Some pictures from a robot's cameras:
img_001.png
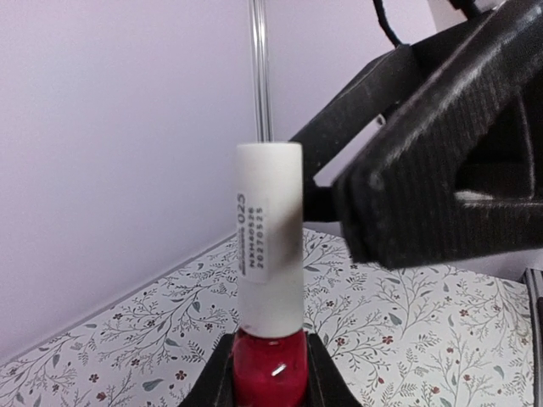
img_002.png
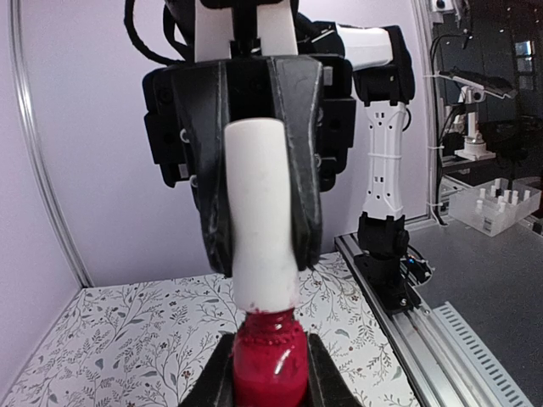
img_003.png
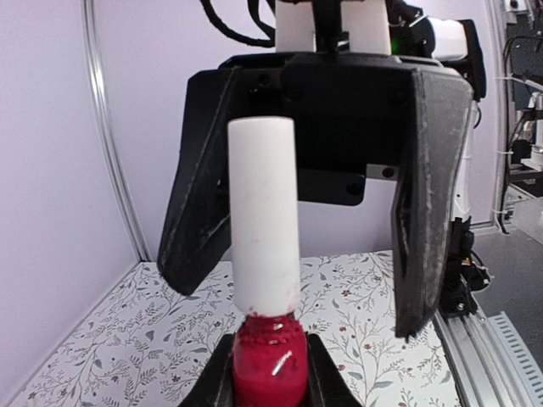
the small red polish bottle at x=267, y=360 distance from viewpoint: 6.0cm
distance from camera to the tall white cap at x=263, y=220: 6.1cm
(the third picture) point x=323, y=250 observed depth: 72.8cm
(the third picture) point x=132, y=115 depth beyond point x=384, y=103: 59.7cm
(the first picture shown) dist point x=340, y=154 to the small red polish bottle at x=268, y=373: 68.4cm
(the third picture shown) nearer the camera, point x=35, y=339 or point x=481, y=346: point x=481, y=346
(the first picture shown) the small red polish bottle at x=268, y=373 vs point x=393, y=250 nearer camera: point x=393, y=250
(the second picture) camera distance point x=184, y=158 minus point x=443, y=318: -25.2cm
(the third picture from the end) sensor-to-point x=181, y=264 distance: 63.0cm
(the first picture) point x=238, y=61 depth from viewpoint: 68.8cm
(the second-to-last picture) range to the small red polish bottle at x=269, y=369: 6.1cm
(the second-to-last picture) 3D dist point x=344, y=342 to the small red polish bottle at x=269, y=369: 41.1cm
